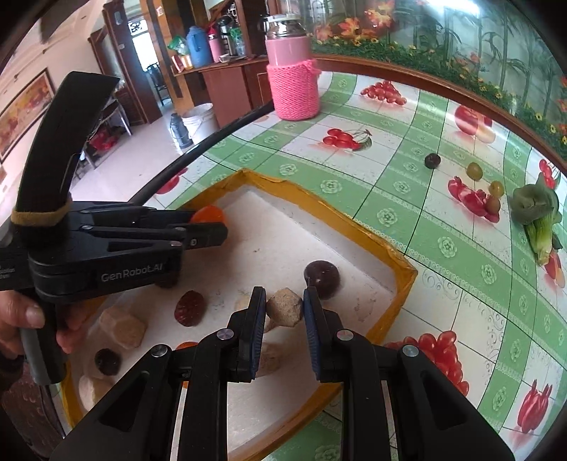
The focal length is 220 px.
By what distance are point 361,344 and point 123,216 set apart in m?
0.177

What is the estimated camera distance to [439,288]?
145 millimetres

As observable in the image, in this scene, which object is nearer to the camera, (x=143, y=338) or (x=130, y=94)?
(x=143, y=338)

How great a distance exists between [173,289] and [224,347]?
0.132 m

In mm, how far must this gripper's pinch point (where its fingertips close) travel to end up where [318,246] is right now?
67

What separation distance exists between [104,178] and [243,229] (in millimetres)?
2873

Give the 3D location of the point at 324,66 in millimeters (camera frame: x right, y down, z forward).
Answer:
(225, -889, 867)

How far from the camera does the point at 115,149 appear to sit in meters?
2.463

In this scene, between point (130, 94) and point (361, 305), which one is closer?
point (361, 305)

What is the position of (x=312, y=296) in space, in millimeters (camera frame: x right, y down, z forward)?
(16, 31, 108)

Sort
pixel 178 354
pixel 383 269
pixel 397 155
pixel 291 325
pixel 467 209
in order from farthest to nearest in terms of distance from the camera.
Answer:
pixel 397 155
pixel 467 209
pixel 383 269
pixel 291 325
pixel 178 354

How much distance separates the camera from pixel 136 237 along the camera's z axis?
0.101m

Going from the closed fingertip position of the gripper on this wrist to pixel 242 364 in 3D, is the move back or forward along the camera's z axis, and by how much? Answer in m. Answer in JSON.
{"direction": "back", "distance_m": 0.064}

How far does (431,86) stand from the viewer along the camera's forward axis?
61.4 centimetres

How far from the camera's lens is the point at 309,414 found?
78mm

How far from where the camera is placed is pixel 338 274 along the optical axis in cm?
15.0

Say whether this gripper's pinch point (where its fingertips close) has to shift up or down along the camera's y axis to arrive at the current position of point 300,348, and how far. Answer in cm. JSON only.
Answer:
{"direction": "down", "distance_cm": 4.1}

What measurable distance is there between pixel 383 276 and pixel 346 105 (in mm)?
351

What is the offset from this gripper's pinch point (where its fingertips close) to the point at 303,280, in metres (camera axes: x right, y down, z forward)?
(0.016, -0.002, 0.038)

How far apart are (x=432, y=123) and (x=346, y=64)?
824 millimetres

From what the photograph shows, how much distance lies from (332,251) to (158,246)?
131 mm

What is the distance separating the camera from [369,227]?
188 millimetres

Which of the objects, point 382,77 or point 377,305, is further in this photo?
point 382,77

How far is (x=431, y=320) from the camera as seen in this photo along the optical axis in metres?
0.132

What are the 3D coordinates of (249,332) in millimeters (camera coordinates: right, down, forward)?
(-13, 38, 80)

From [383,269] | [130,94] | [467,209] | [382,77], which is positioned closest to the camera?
[383,269]

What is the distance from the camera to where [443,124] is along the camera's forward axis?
27.1 cm
